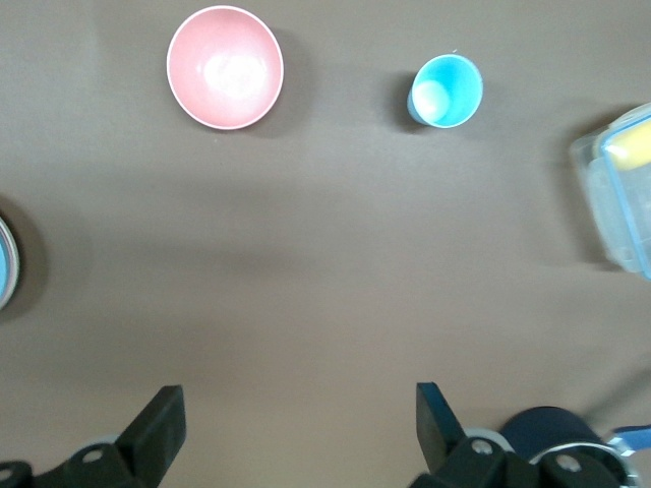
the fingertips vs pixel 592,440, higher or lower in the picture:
Higher
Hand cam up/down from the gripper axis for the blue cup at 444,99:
Up
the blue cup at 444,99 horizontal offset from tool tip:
0.16 m right
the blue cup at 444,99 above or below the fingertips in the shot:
Above
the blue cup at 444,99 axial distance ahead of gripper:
0.36 m
